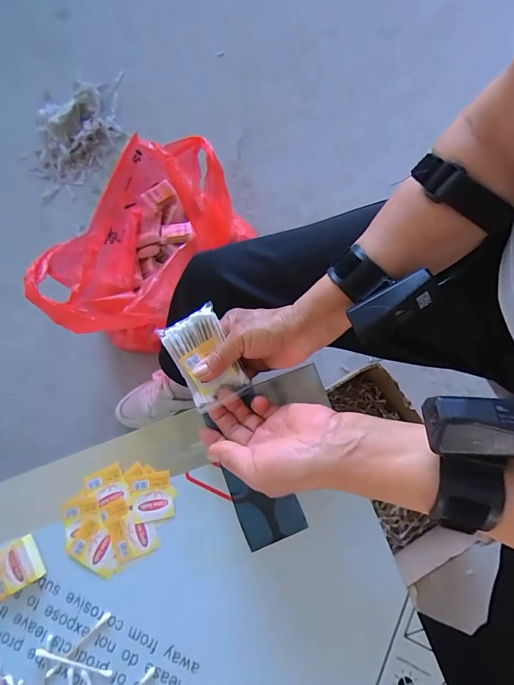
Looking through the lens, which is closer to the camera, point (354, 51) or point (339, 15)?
point (339, 15)

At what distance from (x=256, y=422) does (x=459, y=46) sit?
119.9 cm

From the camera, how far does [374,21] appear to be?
0.808 metres

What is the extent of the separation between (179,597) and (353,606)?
0.162 m

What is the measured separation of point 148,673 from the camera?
32.7 cm

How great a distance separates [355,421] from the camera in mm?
274

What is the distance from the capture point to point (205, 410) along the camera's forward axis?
351mm

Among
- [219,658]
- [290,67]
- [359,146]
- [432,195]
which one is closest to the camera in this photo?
[432,195]

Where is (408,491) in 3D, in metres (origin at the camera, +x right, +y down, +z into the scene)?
(0.100, 0.098, 0.239)

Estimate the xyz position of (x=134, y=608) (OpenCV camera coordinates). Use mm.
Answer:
(-115, 251, 341)

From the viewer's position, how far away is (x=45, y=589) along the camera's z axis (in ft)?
1.132

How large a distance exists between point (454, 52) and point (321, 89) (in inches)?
15.57

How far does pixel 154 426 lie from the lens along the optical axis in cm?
37.6

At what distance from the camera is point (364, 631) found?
32.9 cm

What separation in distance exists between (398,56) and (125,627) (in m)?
1.221

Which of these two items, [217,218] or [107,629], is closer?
[107,629]

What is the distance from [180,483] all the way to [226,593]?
109 mm

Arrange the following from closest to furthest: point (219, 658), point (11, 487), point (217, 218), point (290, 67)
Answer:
point (219, 658) < point (11, 487) < point (217, 218) < point (290, 67)

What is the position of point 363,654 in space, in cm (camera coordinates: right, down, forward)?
(9.6, 28.1, 32.6)

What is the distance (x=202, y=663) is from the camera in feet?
1.082

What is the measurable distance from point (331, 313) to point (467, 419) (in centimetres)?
14.9

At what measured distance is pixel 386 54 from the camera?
34.71 inches

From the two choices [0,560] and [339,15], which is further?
[339,15]
